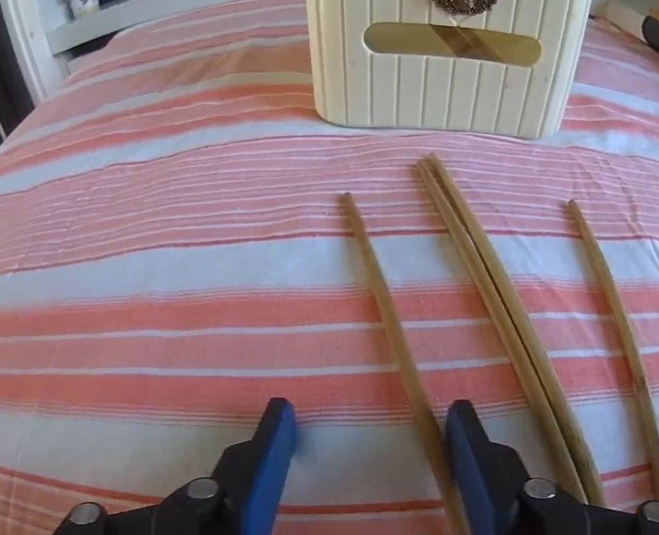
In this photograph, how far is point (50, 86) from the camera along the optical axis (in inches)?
22.86

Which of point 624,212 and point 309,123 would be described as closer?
point 624,212

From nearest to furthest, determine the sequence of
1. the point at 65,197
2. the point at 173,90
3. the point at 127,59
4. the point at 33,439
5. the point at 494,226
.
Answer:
the point at 33,439
the point at 494,226
the point at 65,197
the point at 173,90
the point at 127,59

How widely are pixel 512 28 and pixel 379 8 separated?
0.231 ft

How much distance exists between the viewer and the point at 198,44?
0.40m

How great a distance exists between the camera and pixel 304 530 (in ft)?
0.32

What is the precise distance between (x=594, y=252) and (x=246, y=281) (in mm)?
154

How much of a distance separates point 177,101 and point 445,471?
302 mm

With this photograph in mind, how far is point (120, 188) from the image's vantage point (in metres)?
0.22

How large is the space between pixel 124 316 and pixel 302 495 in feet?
0.34

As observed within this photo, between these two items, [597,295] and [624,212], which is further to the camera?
[624,212]

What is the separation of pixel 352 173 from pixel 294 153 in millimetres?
39

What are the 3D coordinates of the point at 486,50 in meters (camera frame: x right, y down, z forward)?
(0.081, -0.121, 0.189)

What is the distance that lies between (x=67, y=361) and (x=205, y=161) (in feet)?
0.43

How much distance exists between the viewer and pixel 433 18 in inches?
7.08

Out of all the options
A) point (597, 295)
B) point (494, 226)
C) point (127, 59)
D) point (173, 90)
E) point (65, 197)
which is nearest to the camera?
point (597, 295)

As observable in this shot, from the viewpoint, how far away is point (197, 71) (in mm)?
327

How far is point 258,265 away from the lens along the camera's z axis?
0.17m

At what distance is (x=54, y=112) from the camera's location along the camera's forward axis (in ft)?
1.10

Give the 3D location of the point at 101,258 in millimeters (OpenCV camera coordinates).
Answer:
(-112, -7, 179)

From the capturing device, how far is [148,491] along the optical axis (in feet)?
0.35

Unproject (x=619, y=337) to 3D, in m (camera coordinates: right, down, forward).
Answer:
(0.113, 0.025, 0.130)

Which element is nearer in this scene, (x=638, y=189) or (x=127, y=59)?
(x=638, y=189)
